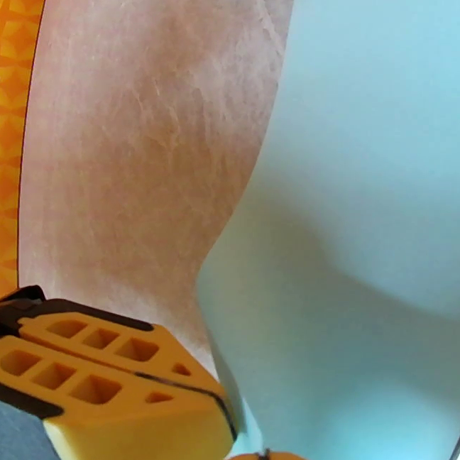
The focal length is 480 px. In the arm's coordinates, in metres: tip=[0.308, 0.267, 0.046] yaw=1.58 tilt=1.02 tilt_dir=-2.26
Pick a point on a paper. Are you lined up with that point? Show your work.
Paper: pixel (356, 287)
Spot straight below the gripper: (389, 409)
Error right in the picture ≈ -0.012 m
Error up in the picture ≈ 0.033 m
Picture right, in the arm's axes = (cos(yaw), sin(yaw)) = (cos(1.58), sin(1.58)) = (-0.009, 1.000)
Picture up, in the arm's axes = (-sin(yaw), cos(yaw)) = (-1.000, -0.009)
Move = error right * picture right + error up * picture up = -0.012 * (-0.009, 1.000) + 0.033 * (-1.000, -0.009) = (-0.033, -0.012) m
Goal = tip + move = (0.308, 0.267) + (-0.033, -0.012) = (0.275, 0.255) m
Distance to move = sqrt((-0.033)^2 + (-0.012)^2) = 0.035 m
Lined up (within 0.02 m)? 0.035 >= 0.02, so no
